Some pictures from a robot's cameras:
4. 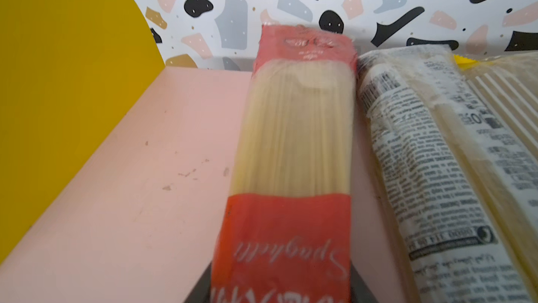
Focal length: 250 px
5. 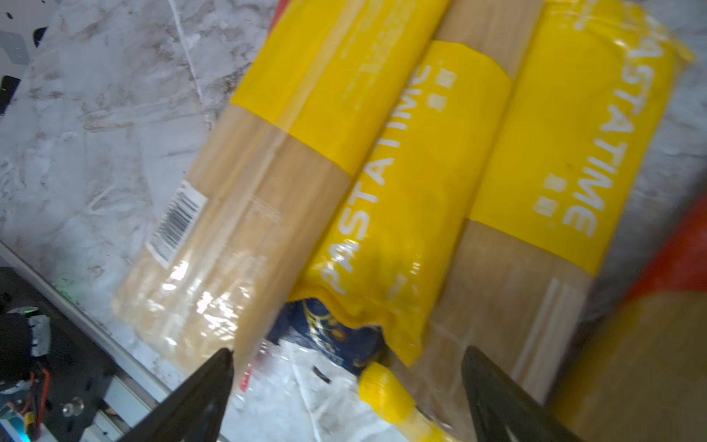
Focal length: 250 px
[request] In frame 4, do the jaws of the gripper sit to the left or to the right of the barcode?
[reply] Left.
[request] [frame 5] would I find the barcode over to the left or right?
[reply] Left.
